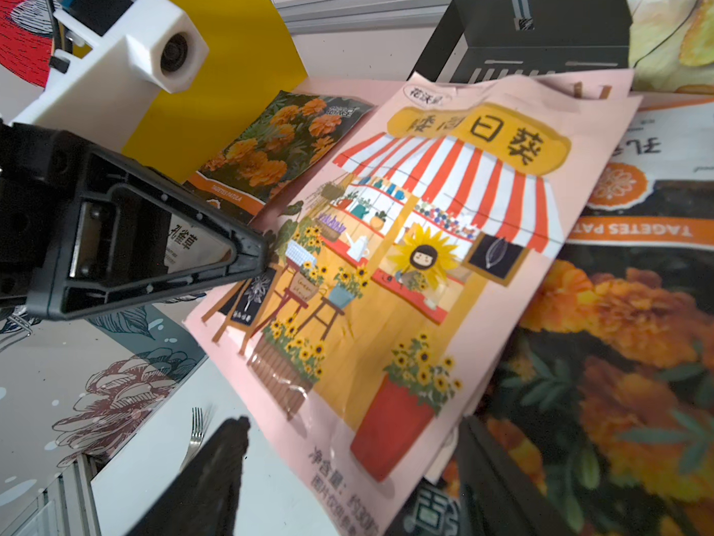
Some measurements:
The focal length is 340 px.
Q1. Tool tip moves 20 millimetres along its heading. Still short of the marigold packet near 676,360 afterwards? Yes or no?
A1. No

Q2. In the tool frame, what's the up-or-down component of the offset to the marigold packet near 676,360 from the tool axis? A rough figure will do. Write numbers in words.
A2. Up by eighteen millimetres

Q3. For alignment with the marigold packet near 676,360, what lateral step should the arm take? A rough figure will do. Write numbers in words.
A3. Right by eighty-nine millimetres

